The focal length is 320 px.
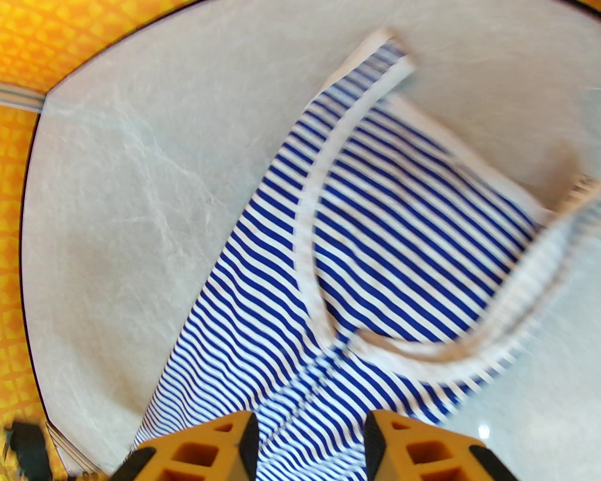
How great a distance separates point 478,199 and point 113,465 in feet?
1.83

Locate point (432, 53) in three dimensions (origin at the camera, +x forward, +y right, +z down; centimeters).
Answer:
(18.0, 9.7, -15.1)

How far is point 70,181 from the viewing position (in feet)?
1.04

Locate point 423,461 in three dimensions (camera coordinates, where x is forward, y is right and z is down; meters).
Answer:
(0.069, 0.034, 0.058)

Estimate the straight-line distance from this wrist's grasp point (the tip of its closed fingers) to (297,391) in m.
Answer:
0.14

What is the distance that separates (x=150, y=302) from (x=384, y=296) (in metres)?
0.21

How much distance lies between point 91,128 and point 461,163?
1.325 feet

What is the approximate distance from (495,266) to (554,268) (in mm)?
49

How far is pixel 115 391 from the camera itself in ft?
0.97

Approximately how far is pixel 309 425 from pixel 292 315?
0.09m

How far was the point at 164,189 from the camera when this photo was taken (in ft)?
0.84

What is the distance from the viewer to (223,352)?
23.9 centimetres

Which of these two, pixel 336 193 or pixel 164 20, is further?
pixel 164 20

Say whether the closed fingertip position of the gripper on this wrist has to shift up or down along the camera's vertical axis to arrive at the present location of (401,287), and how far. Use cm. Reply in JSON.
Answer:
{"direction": "up", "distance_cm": 2.9}

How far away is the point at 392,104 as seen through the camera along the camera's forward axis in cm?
19.3

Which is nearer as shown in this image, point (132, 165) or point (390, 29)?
point (390, 29)

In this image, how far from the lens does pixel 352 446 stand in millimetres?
205

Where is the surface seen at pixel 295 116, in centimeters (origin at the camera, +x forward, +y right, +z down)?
(21.6, -0.5, -10.3)

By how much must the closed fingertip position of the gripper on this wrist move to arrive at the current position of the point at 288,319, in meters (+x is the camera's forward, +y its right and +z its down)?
(0.130, -0.012, -0.004)

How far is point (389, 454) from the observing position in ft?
0.20

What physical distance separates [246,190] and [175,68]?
16.8 centimetres

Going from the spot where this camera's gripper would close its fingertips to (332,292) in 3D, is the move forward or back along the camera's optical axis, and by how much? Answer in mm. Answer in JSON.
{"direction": "forward", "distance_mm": 119}

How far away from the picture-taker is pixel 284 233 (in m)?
0.22

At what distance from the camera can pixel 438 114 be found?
183mm

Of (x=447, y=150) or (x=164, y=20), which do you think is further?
(x=164, y=20)

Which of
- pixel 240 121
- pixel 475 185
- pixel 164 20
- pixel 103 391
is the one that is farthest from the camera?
pixel 103 391

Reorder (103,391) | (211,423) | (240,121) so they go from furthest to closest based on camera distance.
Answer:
(103,391), (240,121), (211,423)
